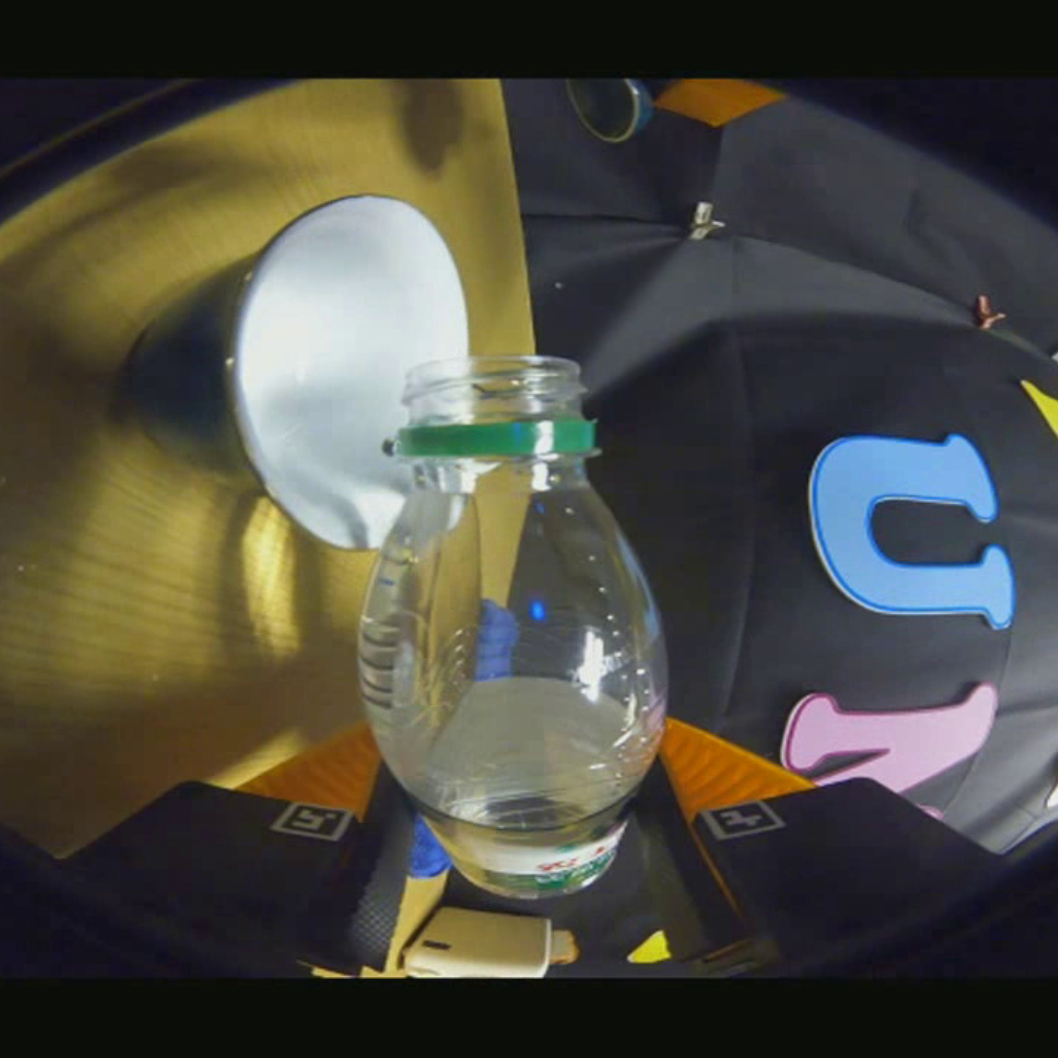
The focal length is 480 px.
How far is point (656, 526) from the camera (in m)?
0.656
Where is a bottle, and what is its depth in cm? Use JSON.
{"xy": [516, 648], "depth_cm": 8.3}
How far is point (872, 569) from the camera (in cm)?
49.1
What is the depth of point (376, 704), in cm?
9.4
